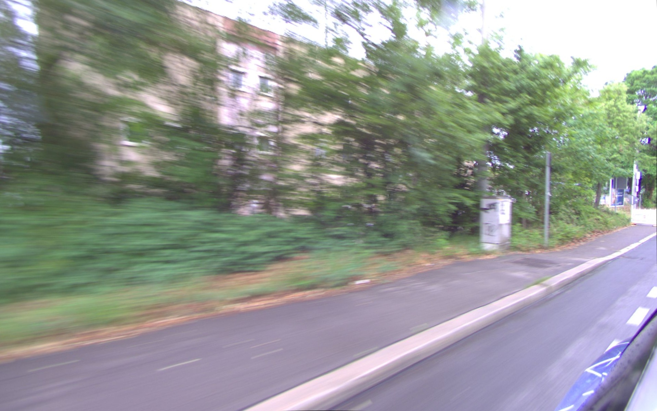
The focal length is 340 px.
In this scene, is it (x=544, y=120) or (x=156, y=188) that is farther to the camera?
(x=544, y=120)

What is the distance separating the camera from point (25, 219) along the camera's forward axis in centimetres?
467

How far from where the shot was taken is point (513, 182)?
38.1 feet

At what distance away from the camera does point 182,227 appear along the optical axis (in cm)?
510

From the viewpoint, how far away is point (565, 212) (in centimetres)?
1571

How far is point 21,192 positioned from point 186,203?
2.67 metres

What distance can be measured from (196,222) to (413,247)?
490 cm

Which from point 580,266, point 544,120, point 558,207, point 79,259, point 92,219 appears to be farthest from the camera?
point 558,207

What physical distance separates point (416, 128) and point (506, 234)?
5481 millimetres

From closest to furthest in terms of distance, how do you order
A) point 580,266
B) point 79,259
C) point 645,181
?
point 79,259 → point 580,266 → point 645,181

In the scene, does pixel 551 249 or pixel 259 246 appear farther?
pixel 551 249

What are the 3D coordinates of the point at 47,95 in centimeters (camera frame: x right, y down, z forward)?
(-522, -192, 641)

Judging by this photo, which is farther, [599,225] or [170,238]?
[599,225]

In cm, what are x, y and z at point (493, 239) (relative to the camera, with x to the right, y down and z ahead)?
(463, 99, 930)

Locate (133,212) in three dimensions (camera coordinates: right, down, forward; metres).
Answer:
(-2.86, 0.15, 5.10)

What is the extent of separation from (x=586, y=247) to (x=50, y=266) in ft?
45.4

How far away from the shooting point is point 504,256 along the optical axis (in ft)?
28.0

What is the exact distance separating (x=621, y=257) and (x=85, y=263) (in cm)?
1273

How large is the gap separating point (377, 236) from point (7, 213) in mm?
6491

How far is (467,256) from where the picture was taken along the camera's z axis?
806 cm

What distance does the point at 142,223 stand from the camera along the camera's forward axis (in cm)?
514

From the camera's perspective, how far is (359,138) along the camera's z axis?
24.9 feet

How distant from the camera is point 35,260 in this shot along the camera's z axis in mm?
4145
